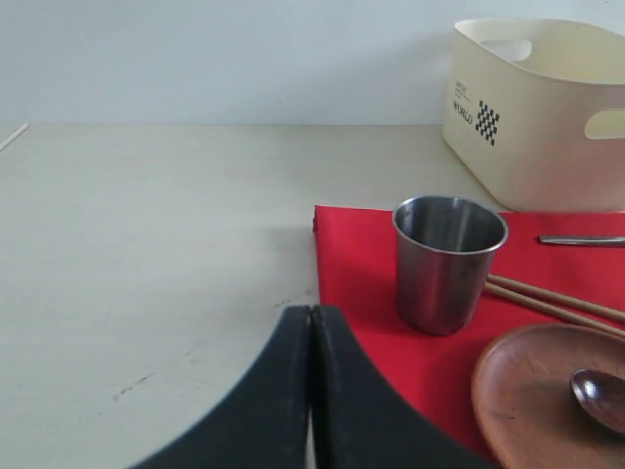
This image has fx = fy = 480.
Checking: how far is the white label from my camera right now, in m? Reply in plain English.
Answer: I don't see the white label anywhere in the frame.
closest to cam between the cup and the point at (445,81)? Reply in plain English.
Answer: The cup is nearer.
